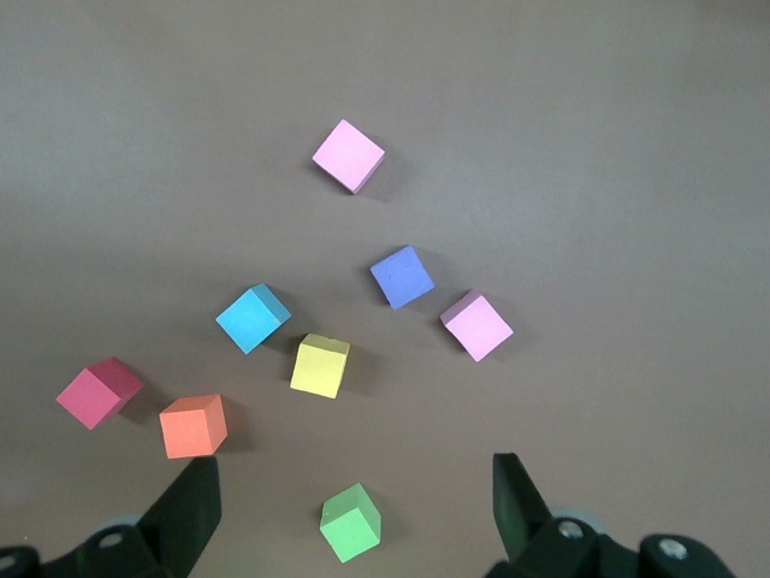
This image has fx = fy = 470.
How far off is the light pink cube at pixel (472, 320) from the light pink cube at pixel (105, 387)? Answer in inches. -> 18.5
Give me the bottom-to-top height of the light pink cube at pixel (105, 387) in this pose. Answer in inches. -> 2.5
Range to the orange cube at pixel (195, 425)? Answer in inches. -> 23.2
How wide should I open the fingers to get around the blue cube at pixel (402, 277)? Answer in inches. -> 2.2
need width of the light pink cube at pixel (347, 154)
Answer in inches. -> 2.5
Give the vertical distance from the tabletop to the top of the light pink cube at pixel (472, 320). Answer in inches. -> 2.3
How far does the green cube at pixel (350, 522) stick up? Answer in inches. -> 2.2
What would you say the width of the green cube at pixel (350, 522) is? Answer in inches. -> 3.0
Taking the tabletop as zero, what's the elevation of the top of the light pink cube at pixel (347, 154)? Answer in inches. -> 2.4
